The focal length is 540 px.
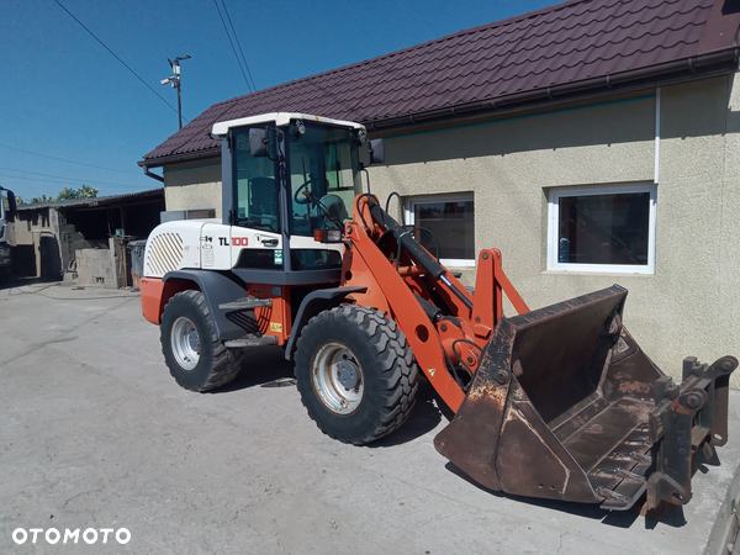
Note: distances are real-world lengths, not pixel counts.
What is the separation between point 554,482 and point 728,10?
205 inches

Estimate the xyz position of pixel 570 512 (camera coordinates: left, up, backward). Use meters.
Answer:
(-1.21, -1.42, -3.23)

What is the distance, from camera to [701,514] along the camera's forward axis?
3.16 m

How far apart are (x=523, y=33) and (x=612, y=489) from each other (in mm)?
6338

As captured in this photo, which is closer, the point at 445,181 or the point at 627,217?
the point at 627,217

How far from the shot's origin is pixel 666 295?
5.62m

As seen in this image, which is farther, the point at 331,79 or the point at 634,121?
the point at 331,79

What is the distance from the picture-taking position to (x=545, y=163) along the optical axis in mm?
6316

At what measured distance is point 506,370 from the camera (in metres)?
3.18

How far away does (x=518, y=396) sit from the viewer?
3.15 metres

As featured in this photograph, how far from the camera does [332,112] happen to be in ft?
27.2

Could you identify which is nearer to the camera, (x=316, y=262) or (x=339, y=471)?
(x=339, y=471)

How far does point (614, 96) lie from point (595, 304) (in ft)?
9.76

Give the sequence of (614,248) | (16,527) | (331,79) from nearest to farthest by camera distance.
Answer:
(16,527) < (614,248) < (331,79)

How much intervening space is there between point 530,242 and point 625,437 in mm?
3223

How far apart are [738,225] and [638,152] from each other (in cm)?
120

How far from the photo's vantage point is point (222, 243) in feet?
17.3

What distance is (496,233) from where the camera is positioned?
6.73 metres

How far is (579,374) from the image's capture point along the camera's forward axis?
418 cm

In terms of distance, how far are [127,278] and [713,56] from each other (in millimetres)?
14763

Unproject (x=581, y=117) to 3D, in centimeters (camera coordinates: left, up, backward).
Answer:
(-238, 180, -604)

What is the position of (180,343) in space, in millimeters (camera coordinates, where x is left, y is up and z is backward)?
(2039, -711, -5770)

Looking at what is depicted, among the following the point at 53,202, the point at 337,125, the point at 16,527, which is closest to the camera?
the point at 16,527
